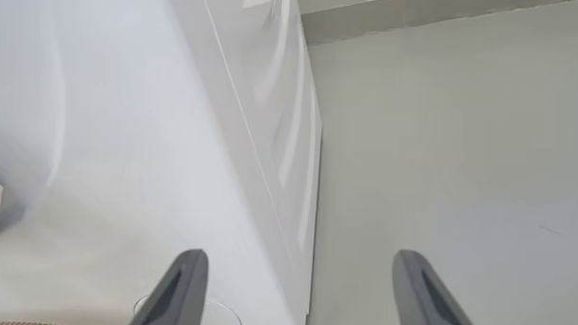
| true distance the spot at pixel (361, 271) to the white boxy front-loading washing machine at (134, 85) (cm) | 34.9 |
| depth at the white boxy front-loading washing machine at (134, 85) (cm) | 27.0 |
| true distance the spot at pixel (86, 102) to the spot at pixel (466, 238) (cm) | 42.0 |
